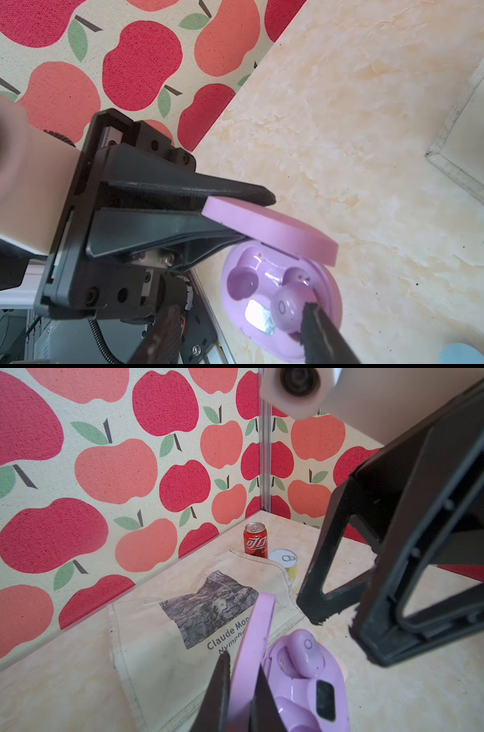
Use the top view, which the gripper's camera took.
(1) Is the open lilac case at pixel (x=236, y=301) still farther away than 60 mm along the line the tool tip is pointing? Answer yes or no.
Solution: No
